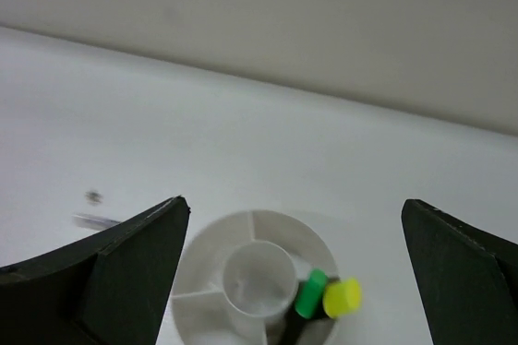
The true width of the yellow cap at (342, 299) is 0.02 m.
